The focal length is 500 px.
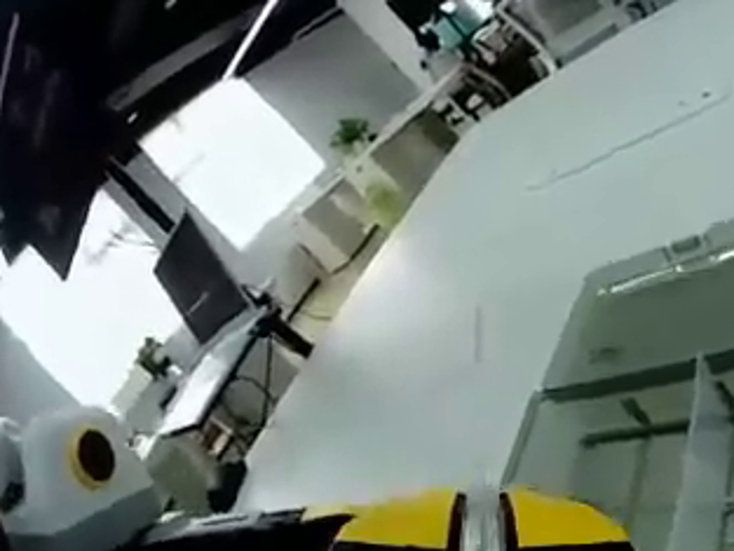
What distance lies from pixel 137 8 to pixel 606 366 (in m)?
4.11

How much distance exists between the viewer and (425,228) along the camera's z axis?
0.90 m

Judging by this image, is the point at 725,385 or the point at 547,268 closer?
the point at 725,385

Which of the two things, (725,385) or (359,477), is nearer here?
(725,385)

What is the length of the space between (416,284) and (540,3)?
183.4 centimetres

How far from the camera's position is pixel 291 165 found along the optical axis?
5.42 meters

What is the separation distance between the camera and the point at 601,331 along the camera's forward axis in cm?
28.9

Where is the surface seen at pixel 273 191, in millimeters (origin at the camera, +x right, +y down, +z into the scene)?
(-1037, -904, 5275)

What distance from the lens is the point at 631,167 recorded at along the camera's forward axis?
1.524 feet

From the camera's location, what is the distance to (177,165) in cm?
494.3

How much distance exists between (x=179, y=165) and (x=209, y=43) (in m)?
1.31

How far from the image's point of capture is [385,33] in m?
5.75

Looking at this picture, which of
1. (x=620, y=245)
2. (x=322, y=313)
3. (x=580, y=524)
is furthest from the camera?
(x=322, y=313)

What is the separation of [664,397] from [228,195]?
521.1cm

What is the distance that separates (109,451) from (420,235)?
76.1 centimetres

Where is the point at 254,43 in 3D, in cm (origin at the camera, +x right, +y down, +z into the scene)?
(-142.6, -268.9, 528.5)

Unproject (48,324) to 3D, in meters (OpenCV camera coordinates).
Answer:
(-2.929, 0.440, 3.788)

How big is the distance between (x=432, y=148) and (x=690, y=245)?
167.92 inches

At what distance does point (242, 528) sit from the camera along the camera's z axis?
0.636 ft

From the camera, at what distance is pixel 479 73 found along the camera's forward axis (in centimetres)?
416.7

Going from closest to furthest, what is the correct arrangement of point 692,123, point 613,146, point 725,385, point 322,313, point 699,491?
point 699,491
point 725,385
point 692,123
point 613,146
point 322,313

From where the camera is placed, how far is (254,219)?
5137 millimetres

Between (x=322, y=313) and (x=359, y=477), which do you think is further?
(x=322, y=313)
